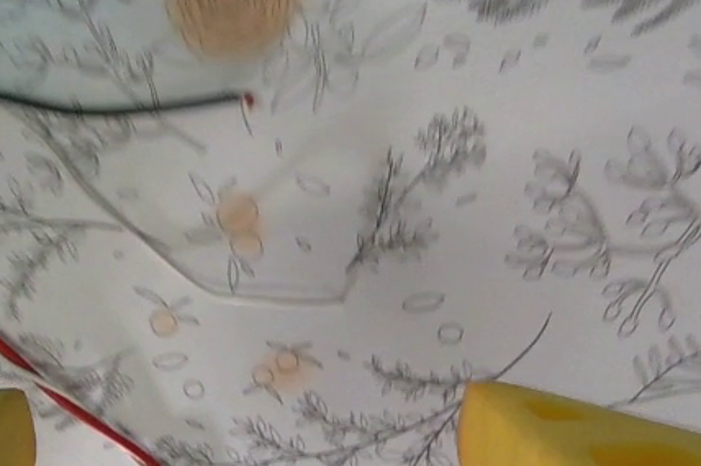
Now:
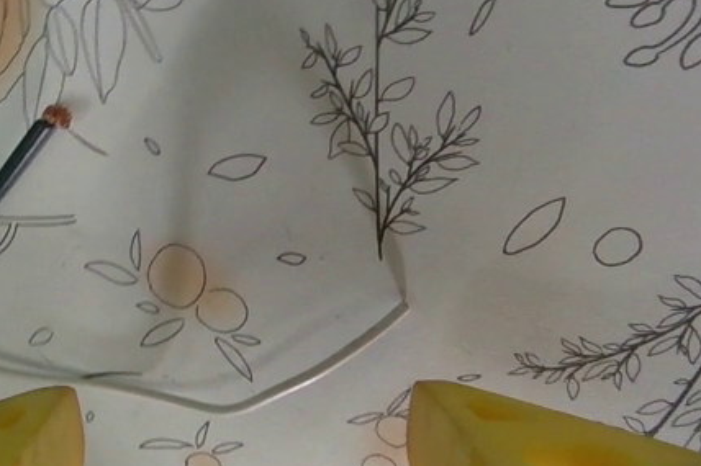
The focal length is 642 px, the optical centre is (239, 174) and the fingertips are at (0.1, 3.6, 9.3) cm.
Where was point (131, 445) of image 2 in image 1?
[130, 284]
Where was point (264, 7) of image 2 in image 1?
[381, 126]
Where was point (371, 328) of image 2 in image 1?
[316, 299]
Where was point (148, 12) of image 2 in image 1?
[327, 89]
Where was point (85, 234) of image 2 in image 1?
[204, 161]
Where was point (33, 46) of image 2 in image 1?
[257, 58]
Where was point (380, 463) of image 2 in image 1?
[265, 374]
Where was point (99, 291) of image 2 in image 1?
[185, 193]
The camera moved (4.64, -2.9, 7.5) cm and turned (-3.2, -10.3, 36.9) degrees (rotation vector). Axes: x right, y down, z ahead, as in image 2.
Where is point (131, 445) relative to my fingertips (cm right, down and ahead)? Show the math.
Same point in image 1: (130, 284)
Lens distortion: small
Corrected for the turn = (130, 284) rotated by (3.2, 10.3, -36.9) degrees = (314, 256)
Disparity in y = 256 - 445 = -189 px
Pixels from centre = 256 - 174 = 82 px
Depth = (focal length * move down - pixels from centre * move ahead) / disparity = (642 * (-2.9) - 82 * 7.5) / (-189) = (-1861.8 - 615) / (-189) = -2476.8 / (-189) = 13.1 cm
Right of the camera = (x - centre x) * depth / focal length = (131 - 239) * 13.1 / 642 = -2.2 cm
Down from the camera = (y - centre y) * depth / focal length = (445 - 174) * 13.1 / 642 = 5.5 cm
Offset = (right, down, depth) - fingertips = (-2.2, 5.5, 13.1) - (0.1, 3.6, 9.3) = (-2.3, 1.9, 3.8) cm
Between the fingers? no
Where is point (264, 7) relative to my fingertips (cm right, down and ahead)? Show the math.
Same point in image 1: (381, 126)
Lens distortion: small
Corrected for the turn = (381, 126) rotated by (3.2, 10.3, -36.9) degrees = (428, -29)
Disparity in x = 428 - 264 = 164 px
Pixels from centre = 428 - 239 = 189 px
Depth = (focal length * move right - pixels from centre * move ahead) / disparity = (642 * 4.64 - 189 * 7.5) / 164 = (2978.88 - 1417.5) / 164 = 1561.38 / 164 = 9.5 cm
Right of the camera = (x - centre x) * depth / focal length = (264 - 239) * 9.5 / 642 = 0.4 cm
Down from the camera = (y - centre y) * depth / focal length = (7 - 174) * 9.5 / 642 = -2.5 cm
Offset = (right, down, depth) - fingertips = (0.4, -2.5, 9.5) - (0.1, 3.6, 9.3) = (0.3, -6.1, 0.2) cm
Between the fingers? no
